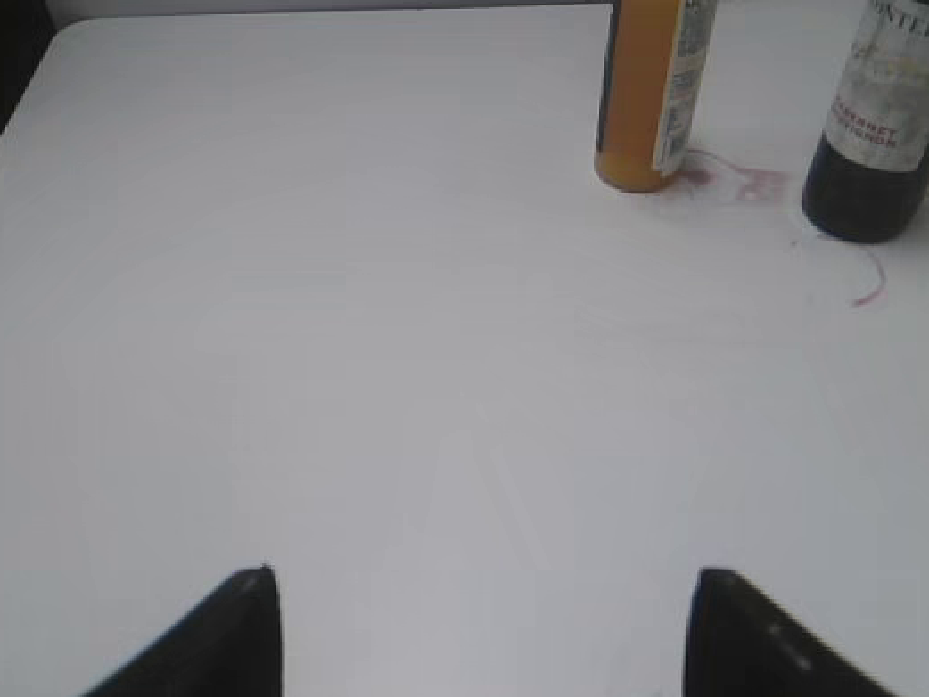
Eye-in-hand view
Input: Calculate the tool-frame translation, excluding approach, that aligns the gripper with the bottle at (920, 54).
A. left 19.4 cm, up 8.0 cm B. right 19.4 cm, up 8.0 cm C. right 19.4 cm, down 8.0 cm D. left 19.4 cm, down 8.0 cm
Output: B. right 19.4 cm, up 8.0 cm
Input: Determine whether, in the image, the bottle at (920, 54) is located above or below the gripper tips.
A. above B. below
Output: A. above
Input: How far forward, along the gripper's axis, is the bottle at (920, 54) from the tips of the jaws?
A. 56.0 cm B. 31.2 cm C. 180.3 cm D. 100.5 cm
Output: B. 31.2 cm
